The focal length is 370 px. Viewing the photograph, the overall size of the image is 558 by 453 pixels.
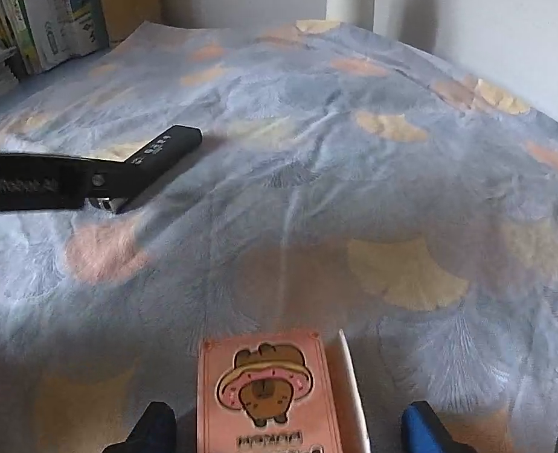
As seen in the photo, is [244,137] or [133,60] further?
[133,60]

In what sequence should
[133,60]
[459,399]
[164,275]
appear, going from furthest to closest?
[133,60]
[164,275]
[459,399]

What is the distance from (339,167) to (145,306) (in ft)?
0.44

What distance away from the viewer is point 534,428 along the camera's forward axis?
0.10 meters

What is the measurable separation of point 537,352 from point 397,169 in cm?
13.2

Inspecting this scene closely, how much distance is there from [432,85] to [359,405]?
299 mm

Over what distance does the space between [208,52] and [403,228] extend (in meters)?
0.33

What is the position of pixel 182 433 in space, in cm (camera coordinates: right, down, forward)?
(-3.3, 6.6, 10.5)

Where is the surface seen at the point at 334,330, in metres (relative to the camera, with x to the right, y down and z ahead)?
(0.021, 0.039, 0.134)

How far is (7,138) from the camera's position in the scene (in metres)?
0.30

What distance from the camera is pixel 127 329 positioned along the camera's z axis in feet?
0.45

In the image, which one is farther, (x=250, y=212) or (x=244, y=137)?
(x=244, y=137)

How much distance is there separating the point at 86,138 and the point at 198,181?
13.1cm

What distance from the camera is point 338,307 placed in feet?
0.47

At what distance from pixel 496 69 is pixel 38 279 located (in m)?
0.44

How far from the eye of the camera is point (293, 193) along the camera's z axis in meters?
0.20

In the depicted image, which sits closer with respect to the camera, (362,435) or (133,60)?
(362,435)

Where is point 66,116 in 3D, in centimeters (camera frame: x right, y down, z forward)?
(-20.4, -11.9, 31.4)

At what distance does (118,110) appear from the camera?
0.30 metres

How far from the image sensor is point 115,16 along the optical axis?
1.606 ft

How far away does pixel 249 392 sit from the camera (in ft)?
0.32

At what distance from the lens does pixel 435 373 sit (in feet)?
0.39

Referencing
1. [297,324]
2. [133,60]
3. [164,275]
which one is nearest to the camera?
[297,324]
